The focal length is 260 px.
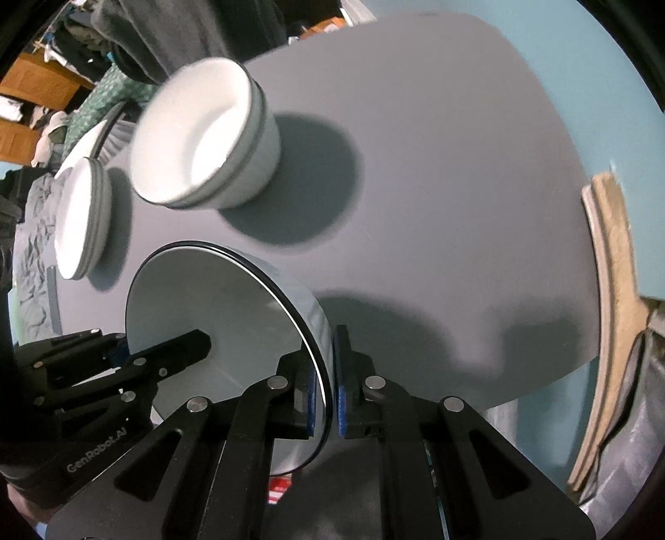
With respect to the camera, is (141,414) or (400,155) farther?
(400,155)

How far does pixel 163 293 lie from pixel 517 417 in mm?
306

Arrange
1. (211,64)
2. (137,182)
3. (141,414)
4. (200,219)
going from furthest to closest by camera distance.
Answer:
(200,219), (137,182), (211,64), (141,414)

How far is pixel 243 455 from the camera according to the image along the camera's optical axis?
0.047 meters

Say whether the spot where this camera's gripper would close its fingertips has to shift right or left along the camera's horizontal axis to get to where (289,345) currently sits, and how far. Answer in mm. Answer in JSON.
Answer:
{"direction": "left", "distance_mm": 21}

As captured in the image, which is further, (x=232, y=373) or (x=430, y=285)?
(x=430, y=285)

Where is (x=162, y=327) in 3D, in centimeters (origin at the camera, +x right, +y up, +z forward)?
(-9.7, -3.5, 12.8)

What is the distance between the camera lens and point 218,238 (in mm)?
223

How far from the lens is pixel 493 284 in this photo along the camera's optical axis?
16.7 centimetres

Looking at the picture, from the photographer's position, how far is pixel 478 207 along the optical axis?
0.169 metres

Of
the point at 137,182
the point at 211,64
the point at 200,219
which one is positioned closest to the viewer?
the point at 211,64

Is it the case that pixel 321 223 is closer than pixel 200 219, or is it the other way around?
pixel 321 223

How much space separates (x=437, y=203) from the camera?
0.177 m

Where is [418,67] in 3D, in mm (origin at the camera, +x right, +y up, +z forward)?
(89, 191, 173)

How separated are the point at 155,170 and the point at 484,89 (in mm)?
305

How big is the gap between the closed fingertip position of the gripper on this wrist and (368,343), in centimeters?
7.4

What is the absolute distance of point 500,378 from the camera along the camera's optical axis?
16.4 cm

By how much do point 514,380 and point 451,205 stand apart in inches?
6.31

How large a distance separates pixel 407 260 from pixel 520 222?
0.342ft

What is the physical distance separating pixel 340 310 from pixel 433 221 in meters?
0.099

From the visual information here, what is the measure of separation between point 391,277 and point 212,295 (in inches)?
4.93

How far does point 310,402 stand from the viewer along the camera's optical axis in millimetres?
74

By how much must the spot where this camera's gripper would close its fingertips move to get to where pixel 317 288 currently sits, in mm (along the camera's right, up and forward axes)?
(-6, 22, 72)

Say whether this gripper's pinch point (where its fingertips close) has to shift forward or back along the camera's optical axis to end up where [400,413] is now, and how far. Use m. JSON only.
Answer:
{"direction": "back", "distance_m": 0.066}

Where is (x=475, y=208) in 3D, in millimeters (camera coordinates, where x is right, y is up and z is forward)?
(117, 47, 170)

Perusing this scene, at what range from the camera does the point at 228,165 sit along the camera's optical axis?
5.12 inches

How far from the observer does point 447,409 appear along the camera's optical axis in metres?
0.062
